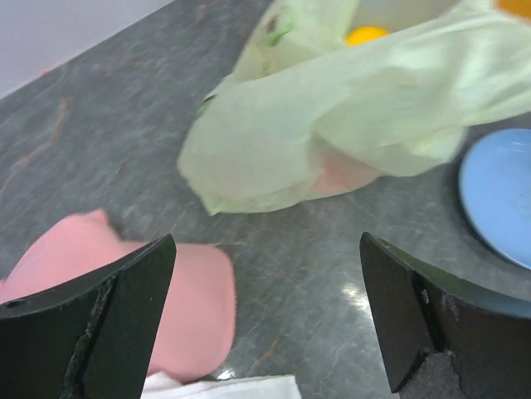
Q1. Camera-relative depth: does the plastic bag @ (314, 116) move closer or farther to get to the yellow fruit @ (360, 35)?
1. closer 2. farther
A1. 2

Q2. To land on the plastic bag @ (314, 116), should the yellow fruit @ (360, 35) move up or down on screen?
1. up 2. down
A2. 2

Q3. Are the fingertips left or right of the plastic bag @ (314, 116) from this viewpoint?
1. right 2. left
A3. 2

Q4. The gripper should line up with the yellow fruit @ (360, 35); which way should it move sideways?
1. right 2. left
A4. 1

